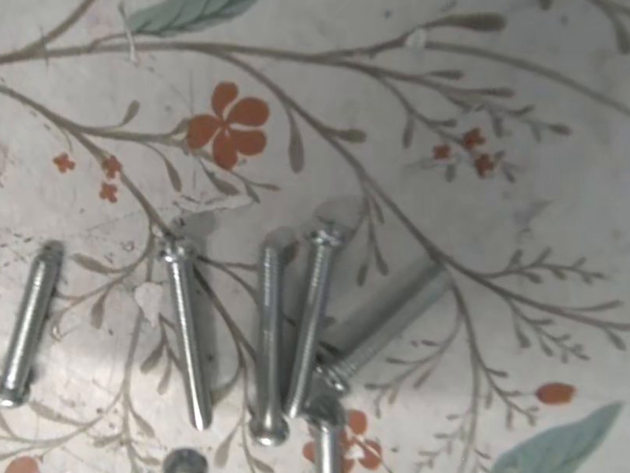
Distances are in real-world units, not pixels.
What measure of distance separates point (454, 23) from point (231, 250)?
0.196ft

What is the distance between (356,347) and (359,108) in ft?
0.157

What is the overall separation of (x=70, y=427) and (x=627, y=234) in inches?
5.14

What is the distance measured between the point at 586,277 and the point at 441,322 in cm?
3.2

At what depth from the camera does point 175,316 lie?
0.113 meters

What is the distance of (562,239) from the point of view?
12.6cm

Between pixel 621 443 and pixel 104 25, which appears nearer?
pixel 104 25

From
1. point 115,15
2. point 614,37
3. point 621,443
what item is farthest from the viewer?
point 621,443

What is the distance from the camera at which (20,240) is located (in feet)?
0.336

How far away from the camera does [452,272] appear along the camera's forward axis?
12.4cm

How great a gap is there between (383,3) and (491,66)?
2.5 centimetres

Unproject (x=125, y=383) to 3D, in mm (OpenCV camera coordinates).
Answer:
(-45, 32, 116)

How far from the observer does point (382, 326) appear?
12.2 centimetres

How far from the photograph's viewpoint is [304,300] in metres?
0.116

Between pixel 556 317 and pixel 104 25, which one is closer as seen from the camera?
pixel 104 25

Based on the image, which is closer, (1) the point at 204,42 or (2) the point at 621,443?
(1) the point at 204,42

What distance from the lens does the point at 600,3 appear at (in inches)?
4.50

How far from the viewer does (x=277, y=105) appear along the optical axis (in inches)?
4.20

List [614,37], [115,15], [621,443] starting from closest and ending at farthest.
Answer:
1. [115,15]
2. [614,37]
3. [621,443]

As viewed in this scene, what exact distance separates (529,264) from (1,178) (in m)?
0.115

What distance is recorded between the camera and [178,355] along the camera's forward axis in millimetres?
116

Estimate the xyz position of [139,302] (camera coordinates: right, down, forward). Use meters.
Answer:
(-0.040, 0.014, 0.111)

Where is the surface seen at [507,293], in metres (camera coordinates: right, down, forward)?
(0.040, 0.012, 0.128)
